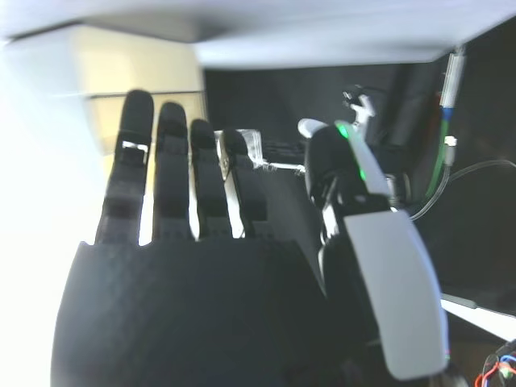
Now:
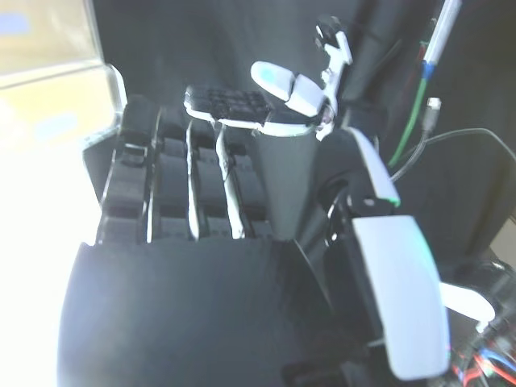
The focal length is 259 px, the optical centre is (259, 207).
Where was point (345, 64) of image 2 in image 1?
[369, 116]
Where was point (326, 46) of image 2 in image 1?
[353, 105]
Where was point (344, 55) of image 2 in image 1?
[367, 110]
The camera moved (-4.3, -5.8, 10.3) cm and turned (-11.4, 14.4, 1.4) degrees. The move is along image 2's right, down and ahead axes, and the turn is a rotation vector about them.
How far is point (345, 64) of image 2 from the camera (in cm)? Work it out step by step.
Match in image 1: (369, 116)
Lens distortion: small
Without the rotation = (369, 116) rotated by (11.4, -14.4, -1.4) degrees = (302, 60)
Parallax in x = 302 - 345 = -43 px
Pixels from centre = 302 - 259 = 43 px
Depth = (focal length · move right - pixels from centre · move ahead) / parallax = (259 · (-4.3) - 43 · 10.3) / (-43) = (-1113.7 - 442.9) / (-43) = -1556.6 / (-43) = 36.2 cm
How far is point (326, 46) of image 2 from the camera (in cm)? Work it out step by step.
Match in image 1: (353, 105)
Lens distortion: too large to triangulate
Depth by eye ≈ 35.4 cm
